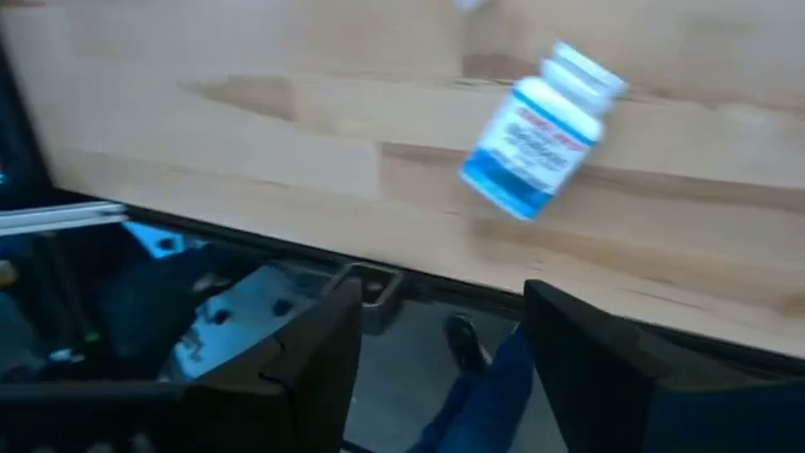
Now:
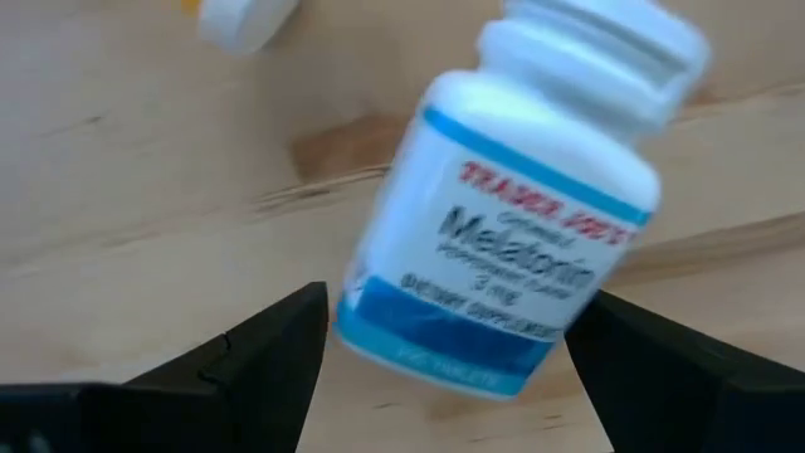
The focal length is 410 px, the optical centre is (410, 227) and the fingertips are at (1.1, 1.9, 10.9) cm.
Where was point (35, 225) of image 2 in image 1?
[350, 60]
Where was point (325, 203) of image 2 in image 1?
[468, 89]
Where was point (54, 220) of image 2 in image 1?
[358, 60]
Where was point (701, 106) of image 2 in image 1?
[655, 100]
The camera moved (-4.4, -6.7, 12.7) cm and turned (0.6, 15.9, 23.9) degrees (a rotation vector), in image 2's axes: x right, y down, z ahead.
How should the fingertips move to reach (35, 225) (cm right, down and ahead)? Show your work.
Match in image 1: (350, 60)
Lens distortion: small
Without the rotation = (350, 60) rotated by (-0.6, -15.9, -23.9) degrees = (158, 115)
Disparity in x = 158 - 35 = 123 px
Pixels from centre = 158 - 410 = -252 px
Depth = (focal length × move right - pixels from centre × move ahead) / disparity = (410 × (-4.4) - (-252) × 12.7) / 123 = (-1804 - (-3200.4)) / 123 = 1396.4 / 123 = 11.4 cm
Right of the camera ≈ -10.6 cm
Down from the camera ≈ -0.1 cm
Offset = (right, down, depth) - fingertips = (-10.6, -0.1, 11.4) - (1.1, 1.9, 10.9) = (-11.7, -2.0, 0.5) cm
Is that point where the fingertips would close? no
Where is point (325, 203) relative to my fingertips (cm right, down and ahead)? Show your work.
Match in image 1: (468, 89)
Lens distortion: small
Without the rotation = (468, 89) rotated by (-0.6, -15.9, -23.9) degrees = (296, 103)
Disparity in y = 103 - 203 = -100 px
Pixels from centre = 103 - 227 = -124 px
Depth = (focal length × move down - pixels from centre × move ahead) / disparity = (410 × (-6.7) - (-124) × 12.7) / (-100) = (-2747 - (-1574.8)) / (-100) = -1172.2 / (-100) = 11.7 cm
Right of the camera = (x - centre x) × depth / focal length = (325 - 410) × 11.7 / 410 = -2.4 cm
Down from the camera = (y - centre y) × depth / focal length = (203 - 227) × 11.7 / 410 = -0.7 cm
Offset = (right, down, depth) - fingertips = (-2.4, -0.7, 11.7) - (1.1, 1.9, 10.9) = (-3.5, -2.6, 0.8) cm
Is that point where the fingertips would close? no
